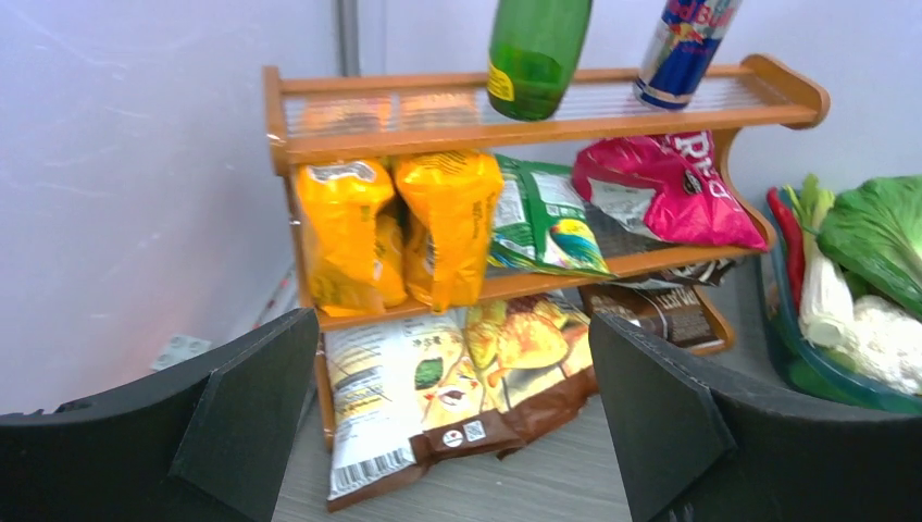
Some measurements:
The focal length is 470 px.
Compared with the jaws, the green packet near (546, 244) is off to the right.
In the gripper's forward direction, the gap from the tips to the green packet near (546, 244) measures 8 inches.
